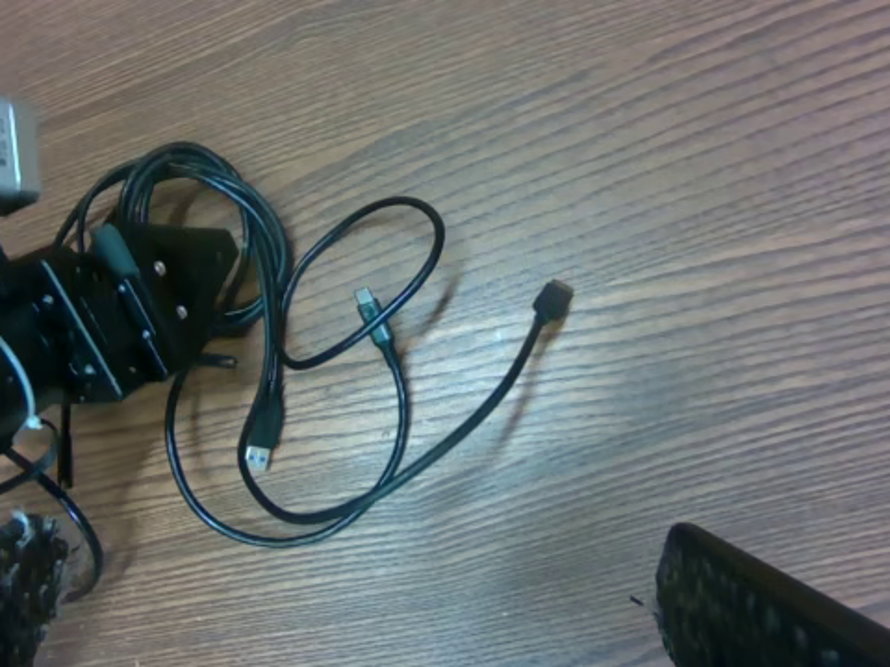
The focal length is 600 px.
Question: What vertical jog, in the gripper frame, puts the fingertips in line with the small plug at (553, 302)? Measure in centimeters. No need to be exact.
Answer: 4 cm down

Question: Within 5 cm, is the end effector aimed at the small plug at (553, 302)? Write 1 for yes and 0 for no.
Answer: 0

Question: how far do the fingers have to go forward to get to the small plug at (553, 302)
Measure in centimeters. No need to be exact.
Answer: 21 cm

